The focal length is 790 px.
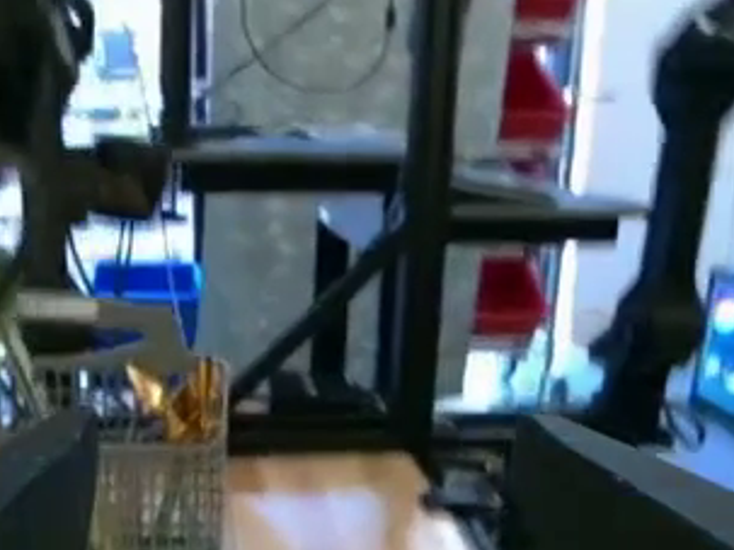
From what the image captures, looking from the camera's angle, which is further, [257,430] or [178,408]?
[257,430]

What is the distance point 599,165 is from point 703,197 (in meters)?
2.11

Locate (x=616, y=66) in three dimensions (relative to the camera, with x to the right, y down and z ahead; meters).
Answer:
(0.808, -0.689, 2.812)

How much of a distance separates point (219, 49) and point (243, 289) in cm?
132.8

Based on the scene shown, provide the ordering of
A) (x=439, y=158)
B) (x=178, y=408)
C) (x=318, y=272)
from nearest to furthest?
(x=178, y=408) → (x=439, y=158) → (x=318, y=272)

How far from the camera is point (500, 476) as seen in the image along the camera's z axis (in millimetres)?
809

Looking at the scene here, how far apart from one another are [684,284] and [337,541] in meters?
0.44

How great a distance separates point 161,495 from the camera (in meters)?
0.49

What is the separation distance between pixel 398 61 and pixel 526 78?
149.8 centimetres

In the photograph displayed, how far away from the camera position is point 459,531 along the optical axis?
2.175 ft

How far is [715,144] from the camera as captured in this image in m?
0.82

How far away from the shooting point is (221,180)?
1.08m

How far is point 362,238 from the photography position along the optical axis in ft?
4.34

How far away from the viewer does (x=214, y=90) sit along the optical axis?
114.1 centimetres

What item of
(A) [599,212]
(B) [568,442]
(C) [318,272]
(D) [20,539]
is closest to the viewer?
(D) [20,539]

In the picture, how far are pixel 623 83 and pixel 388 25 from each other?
186.4 centimetres

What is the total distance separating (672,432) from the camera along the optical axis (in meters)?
0.84

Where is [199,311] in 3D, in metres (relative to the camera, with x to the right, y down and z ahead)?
(-0.521, 0.112, 2.378)

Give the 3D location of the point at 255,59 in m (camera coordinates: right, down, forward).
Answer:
(-0.166, -0.313, 1.144)

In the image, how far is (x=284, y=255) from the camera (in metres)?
2.40

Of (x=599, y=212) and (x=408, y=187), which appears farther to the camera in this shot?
(x=599, y=212)

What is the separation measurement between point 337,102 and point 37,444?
1.13 m

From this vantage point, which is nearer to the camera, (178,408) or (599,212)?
(178,408)
